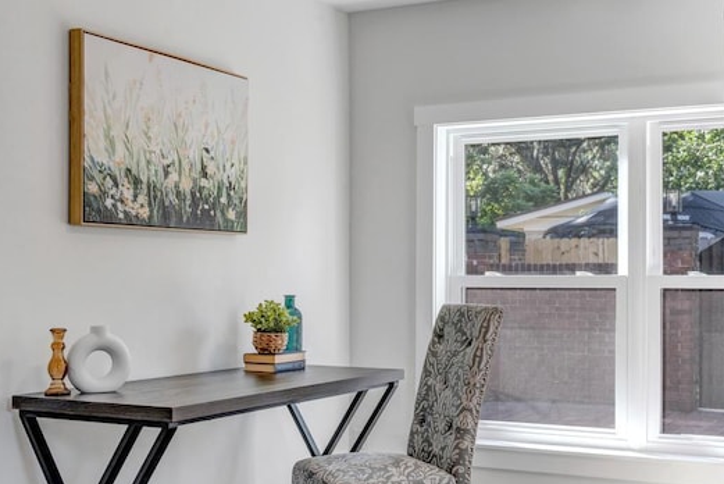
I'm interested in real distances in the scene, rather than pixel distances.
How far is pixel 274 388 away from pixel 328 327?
1435 millimetres

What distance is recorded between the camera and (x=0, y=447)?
306 centimetres

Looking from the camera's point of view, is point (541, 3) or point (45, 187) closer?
point (45, 187)

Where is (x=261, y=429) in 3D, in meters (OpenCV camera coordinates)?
(-0.43, 0.81, 4.27)

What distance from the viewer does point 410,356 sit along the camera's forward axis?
4723 millimetres

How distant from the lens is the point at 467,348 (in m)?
3.46

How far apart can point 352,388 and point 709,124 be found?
1895 mm

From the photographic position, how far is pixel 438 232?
15.5 ft

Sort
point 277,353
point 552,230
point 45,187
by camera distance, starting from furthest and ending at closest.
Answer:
point 552,230, point 277,353, point 45,187

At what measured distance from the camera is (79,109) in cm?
332

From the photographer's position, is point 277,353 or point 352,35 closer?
point 277,353

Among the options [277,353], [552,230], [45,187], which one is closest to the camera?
[45,187]

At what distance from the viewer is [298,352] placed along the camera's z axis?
13.1 feet

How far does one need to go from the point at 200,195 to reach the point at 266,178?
19.8 inches

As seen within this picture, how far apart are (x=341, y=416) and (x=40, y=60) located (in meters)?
2.34

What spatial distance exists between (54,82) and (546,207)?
2281 millimetres

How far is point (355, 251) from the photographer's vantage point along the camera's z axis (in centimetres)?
491

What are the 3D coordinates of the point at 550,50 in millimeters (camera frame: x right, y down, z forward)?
(843, -852, 4410)

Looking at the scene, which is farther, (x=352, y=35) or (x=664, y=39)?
(x=352, y=35)

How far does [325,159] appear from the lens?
475cm

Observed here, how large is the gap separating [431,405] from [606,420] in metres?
1.23

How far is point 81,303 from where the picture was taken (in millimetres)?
3368

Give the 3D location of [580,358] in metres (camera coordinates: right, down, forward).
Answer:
(0.99, 0.53, 4.45)
